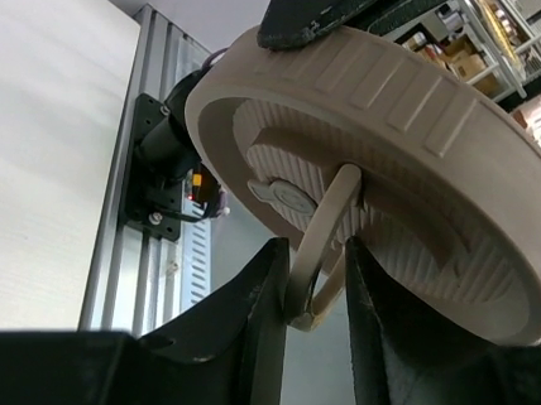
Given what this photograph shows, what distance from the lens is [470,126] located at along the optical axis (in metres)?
0.090

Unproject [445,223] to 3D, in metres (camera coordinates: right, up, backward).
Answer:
(0.039, -0.005, -0.107)

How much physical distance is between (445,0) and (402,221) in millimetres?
52

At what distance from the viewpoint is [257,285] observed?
0.104 meters

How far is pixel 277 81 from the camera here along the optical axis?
0.326 ft

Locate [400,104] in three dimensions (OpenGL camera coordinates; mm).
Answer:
(24, 19, -91)

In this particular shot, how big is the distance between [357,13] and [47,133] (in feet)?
1.484

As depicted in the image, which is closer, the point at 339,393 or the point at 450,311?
the point at 450,311

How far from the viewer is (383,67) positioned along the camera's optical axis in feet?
0.310

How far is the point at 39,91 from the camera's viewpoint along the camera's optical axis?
50.8 cm

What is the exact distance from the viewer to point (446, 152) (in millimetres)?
88

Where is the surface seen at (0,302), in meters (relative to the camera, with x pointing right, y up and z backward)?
(-0.196, -0.072, -0.376)

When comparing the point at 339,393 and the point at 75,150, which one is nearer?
the point at 75,150

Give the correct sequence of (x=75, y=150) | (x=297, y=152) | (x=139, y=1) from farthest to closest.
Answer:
(x=139, y=1)
(x=75, y=150)
(x=297, y=152)

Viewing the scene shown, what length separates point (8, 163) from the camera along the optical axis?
0.439 m

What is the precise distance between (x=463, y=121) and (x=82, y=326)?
1.289ft

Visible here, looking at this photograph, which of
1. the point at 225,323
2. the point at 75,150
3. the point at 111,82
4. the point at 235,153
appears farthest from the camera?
the point at 111,82

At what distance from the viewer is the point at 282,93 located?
0.097m

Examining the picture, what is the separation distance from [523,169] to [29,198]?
429 millimetres

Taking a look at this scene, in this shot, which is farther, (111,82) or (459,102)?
(111,82)

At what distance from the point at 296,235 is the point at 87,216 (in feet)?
1.141

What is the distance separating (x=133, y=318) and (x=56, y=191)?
0.444 feet

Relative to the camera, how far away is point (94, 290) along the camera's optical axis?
44.0cm
